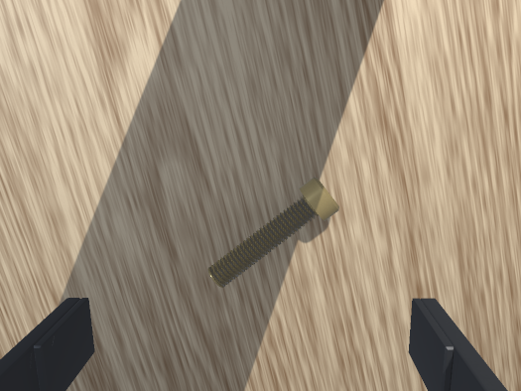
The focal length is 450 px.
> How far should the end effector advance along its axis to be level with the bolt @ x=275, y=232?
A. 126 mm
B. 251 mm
A
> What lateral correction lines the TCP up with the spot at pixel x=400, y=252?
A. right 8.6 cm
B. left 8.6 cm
A
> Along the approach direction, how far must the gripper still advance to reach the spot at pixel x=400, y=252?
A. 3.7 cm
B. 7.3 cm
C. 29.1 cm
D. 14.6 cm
D
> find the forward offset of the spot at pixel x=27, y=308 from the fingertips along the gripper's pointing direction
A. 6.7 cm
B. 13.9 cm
B
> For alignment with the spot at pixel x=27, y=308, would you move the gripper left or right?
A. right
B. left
B
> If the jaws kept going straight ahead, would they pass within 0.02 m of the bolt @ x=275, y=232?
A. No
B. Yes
B
